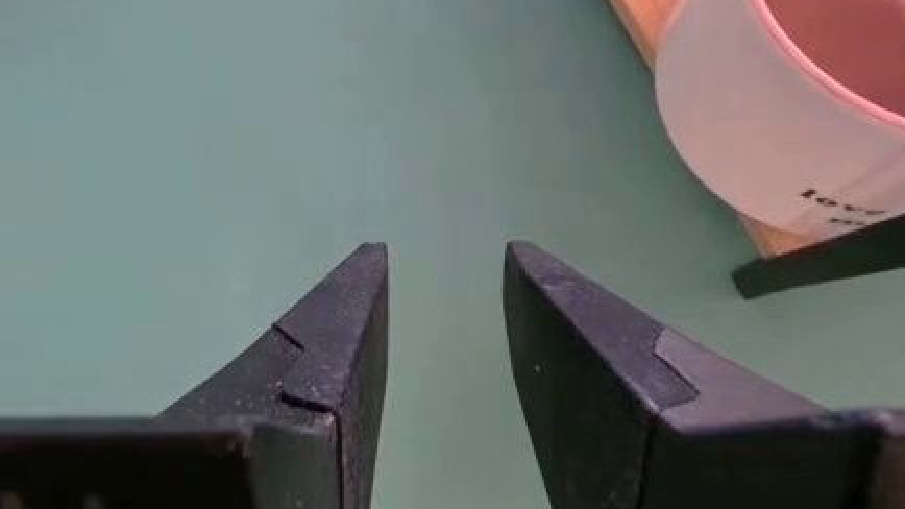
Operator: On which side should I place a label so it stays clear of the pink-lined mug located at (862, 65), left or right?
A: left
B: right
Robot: A
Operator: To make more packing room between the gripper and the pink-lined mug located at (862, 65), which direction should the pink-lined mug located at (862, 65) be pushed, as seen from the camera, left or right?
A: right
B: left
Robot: A
